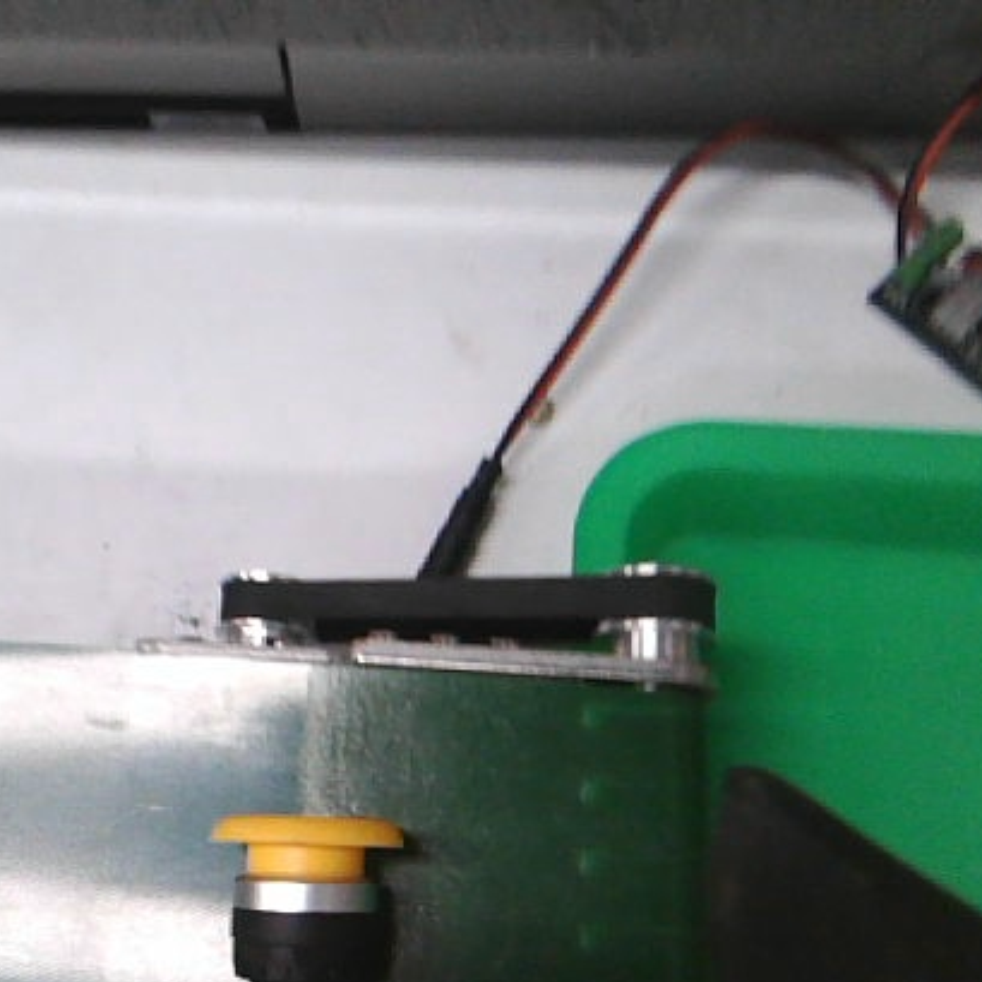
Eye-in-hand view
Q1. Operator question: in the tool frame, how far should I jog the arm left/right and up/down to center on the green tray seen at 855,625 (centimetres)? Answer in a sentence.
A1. To center the green tray seen at 855,625 on the tool axis, the gripper moves 14.0 cm to the right and 6.1 cm down.

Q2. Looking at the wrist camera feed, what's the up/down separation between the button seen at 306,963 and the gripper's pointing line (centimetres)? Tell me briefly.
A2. Approximately 8.2 cm down.

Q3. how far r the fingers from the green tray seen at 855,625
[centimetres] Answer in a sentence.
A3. I estimate 24.9 cm.

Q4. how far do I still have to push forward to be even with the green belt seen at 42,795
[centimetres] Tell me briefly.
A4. 12.5 cm in the pointing direction.

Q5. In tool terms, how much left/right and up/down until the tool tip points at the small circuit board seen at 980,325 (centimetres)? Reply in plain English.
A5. 18.3 cm to the right and 1.1 cm up in the gripper frame.

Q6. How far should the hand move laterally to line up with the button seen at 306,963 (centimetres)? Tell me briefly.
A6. Maybe 0.6 cm to the left.

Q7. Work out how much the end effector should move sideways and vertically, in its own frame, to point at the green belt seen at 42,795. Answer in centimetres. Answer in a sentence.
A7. The alignment correction needed for the green belt seen at 42,795 in the end effector's frame is 6.4 cm to the left and 7.1 cm down.

